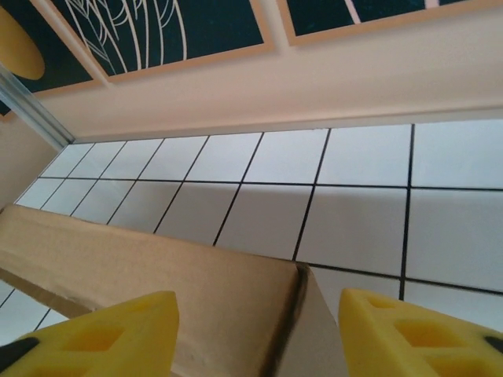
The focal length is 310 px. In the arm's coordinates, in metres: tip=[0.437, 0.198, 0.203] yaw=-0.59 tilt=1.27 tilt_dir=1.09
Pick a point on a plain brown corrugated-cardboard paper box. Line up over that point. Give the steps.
Plain brown corrugated-cardboard paper box: pixel (255, 317)
Where the gripper would land: (284, 337)
Error right in the image ≈ -0.010 m
Error up in the image ≈ 0.008 m
Image right, in the arm's axes = (cos(yaw), sin(yaw)) = (cos(-0.59), sin(-0.59)) = (0.831, -0.556)
Image up, in the arm's axes = (-sin(yaw), cos(yaw)) = (0.556, 0.831)
Move = error right × image right + error up × image up = -0.010 × (0.831, -0.556) + 0.008 × (0.556, 0.831) = (-0.004, 0.012) m
Target = tip + move = (0.437, 0.198) + (-0.004, 0.012) = (0.433, 0.210) m
Distance to move = √((-0.004)² + 0.012²) = 0.013 m
Lined up to begin with (within 0.02 m)? 0.013 < 0.02, so yes
